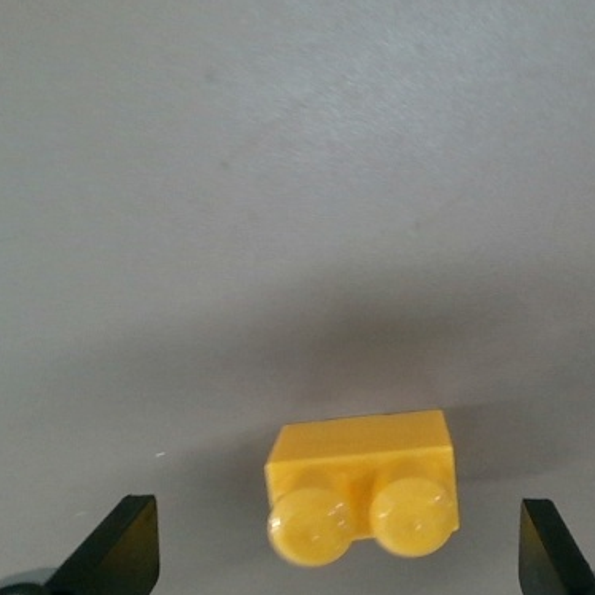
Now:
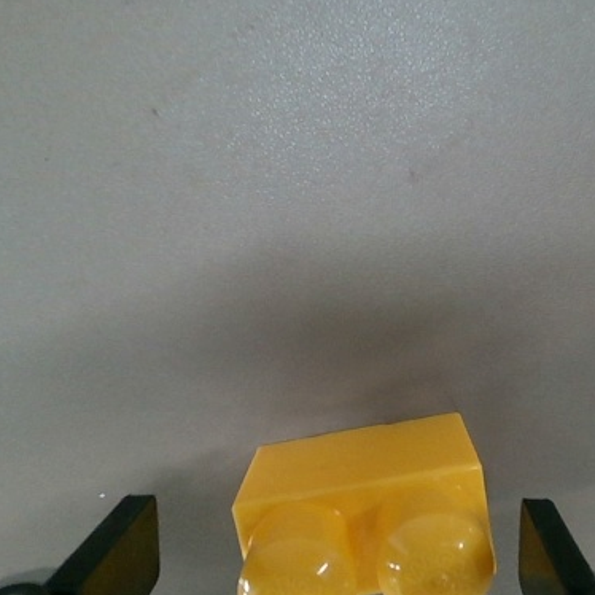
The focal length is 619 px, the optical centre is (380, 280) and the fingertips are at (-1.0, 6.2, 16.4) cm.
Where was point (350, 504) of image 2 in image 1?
[352, 469]
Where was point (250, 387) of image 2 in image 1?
[281, 378]
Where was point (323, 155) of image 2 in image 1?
[349, 205]
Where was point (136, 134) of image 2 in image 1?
[208, 181]
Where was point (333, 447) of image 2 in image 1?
[342, 429]
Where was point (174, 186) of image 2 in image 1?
[233, 222]
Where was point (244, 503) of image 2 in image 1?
[273, 464]
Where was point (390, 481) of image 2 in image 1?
[384, 455]
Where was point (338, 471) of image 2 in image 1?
[345, 446]
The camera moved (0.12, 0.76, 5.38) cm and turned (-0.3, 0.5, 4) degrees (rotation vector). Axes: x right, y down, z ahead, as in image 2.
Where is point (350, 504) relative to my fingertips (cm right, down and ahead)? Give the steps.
Match in image 1: (352, 469)
Lens distortion: small
Without the rotation = (352, 469) rotated by (0.3, -0.5, -4) degrees = (360, 467)
Parallax in y = 467 − 504 = -37 px
Pixels from centre = 467 − 280 = 187 px
Depth = (focal length × move down − pixels from centre × move ahead) / parallax = (619 × 0.76 − 187 × 5.38) / (-37) = (470.44 − 1006.06) / (-37) = -535.62 / (-37) = 14.5 cm
Right of the camera = (x − centre x) × depth / focal length = (350 − 380) × 14.5 / 619 = -0.7 cm
Down from the camera = (y − centre y) × depth / focal length = (504 − 280) × 14.5 / 619 = 5.2 cm
From the fingertips = (right, down, depth) − fingertips = (-0.7, 5.2, 14.5) − (-1.0, 6.2, 16.4) = (0.3, -1.0, -1.9) cm
Between the fingers? maybe
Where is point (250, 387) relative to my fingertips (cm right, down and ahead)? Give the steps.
Match in image 1: (281, 378)
Lens distortion: small
Without the rotation = (281, 378) rotated by (0.3, -0.5, -4) degrees = (283, 382)
Parallax in x = 283 − 250 = 33 px
Pixels from centre = 283 − 380 = -97 px
Depth = (focal length × move right − pixels from centre × move ahead) / parallax = (619 × 0.12 − (-97) × 5.38) / 33 = (74.28 − (-521.86)) / 33 = 596.14 / 33 = 18.1 cm
Right of the camera = (x − centre x) × depth / focal length = (250 − 380) × 18.1 / 619 = -3.8 cm
Down from the camera = (y − centre y) × depth / focal length = (387 − 280) × 18.1 / 619 = 3.1 cm
From the fingertips = (right, down, depth) − fingertips = (-3.8, 3.1, 18.1) − (-1.0, 6.2, 16.4) = (-2.8, -3.1, 1.7) cm
Between the fingers? no
